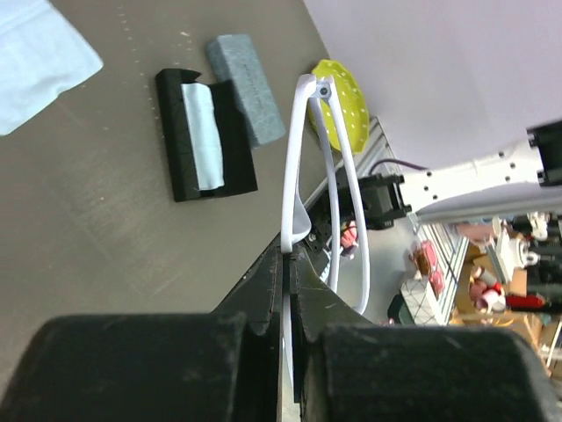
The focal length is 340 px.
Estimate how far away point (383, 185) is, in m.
0.521
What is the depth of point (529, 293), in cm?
342.1
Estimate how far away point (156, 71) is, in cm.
43.0
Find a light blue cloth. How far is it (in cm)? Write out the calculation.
Position in the image: (198, 98)
Opposite edges: (195, 84), (213, 188)
Span in pixels = √((213 - 195)² + (188 - 84)²) = 106 px
Physical span ≈ 14.1 cm
Depth = focal length × physical span / span in pixels = 340 × 14.1 / 106 = 45.2 cm
